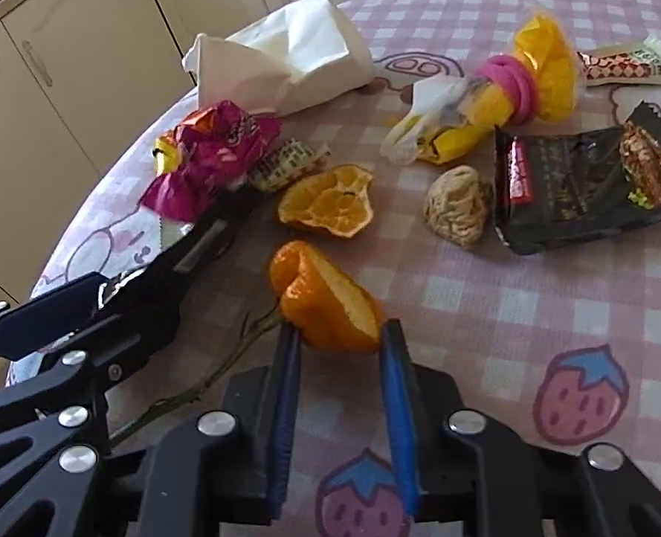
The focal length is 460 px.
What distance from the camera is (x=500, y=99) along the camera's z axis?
160 mm

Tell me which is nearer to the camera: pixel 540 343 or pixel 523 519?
pixel 523 519

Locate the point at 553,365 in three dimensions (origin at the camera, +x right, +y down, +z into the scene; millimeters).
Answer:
(63, 29, 119)

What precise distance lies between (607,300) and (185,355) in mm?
140

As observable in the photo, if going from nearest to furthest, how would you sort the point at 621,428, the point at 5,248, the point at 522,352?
the point at 621,428, the point at 522,352, the point at 5,248

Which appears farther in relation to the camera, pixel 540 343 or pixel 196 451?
pixel 540 343

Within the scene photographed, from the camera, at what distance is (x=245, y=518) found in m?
0.07

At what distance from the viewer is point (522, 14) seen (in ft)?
0.76

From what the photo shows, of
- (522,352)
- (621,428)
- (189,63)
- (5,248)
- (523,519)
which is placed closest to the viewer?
(523,519)

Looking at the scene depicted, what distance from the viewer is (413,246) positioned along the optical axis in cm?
15.6

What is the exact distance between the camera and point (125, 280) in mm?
144

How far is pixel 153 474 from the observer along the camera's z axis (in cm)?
6.6

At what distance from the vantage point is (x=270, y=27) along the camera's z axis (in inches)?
7.78

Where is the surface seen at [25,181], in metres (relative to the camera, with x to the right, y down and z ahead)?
(-0.767, -0.197, 0.952)

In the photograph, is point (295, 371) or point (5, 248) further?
point (5, 248)

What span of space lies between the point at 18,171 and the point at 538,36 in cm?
116.2

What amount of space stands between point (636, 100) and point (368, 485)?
0.642 feet

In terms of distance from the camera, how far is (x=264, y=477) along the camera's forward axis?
7.2 cm

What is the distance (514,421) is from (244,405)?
0.07 metres

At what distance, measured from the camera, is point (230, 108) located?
168mm

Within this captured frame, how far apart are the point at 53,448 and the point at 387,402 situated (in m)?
0.07

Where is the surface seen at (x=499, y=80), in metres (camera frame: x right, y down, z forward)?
(0.066, -0.072, 0.160)

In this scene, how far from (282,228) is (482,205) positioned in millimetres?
76
